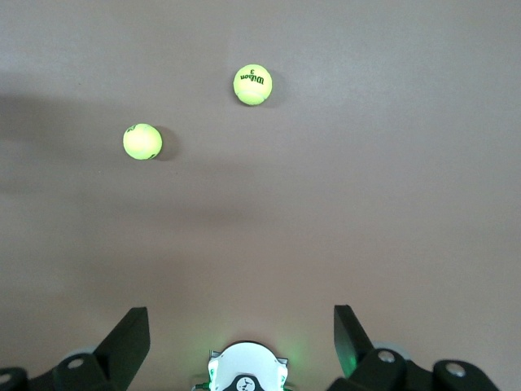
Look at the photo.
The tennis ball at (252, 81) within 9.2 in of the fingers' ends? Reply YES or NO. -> NO
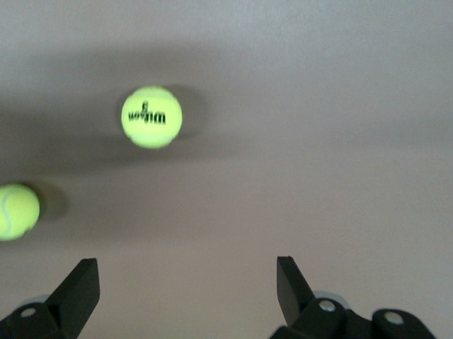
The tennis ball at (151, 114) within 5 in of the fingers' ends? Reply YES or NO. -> NO
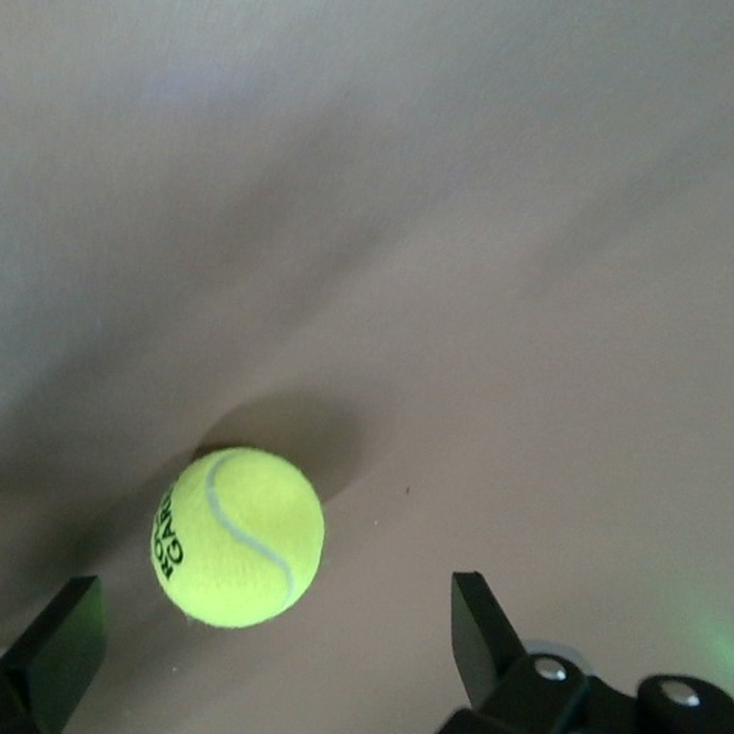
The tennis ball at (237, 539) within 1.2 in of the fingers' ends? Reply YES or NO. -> NO
